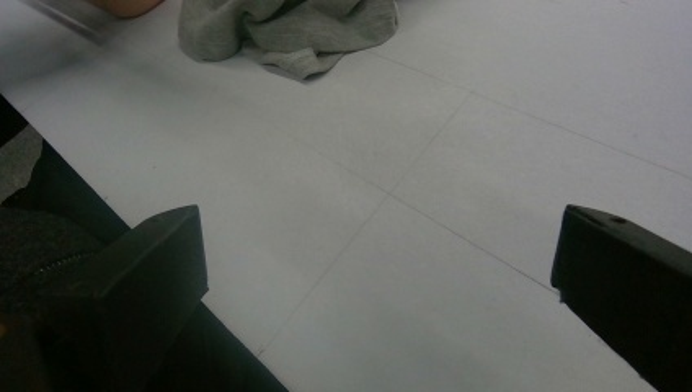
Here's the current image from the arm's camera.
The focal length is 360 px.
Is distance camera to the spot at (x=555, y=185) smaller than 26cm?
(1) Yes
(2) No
(1)
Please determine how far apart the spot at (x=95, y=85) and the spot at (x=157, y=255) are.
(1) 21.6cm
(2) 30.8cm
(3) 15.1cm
(2)
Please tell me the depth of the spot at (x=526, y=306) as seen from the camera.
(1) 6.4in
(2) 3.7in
(1)
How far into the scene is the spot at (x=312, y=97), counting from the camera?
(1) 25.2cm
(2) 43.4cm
(1)
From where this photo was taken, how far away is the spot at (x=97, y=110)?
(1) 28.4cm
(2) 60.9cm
(1)
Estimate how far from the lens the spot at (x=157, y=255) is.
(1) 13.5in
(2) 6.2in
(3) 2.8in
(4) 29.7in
(3)
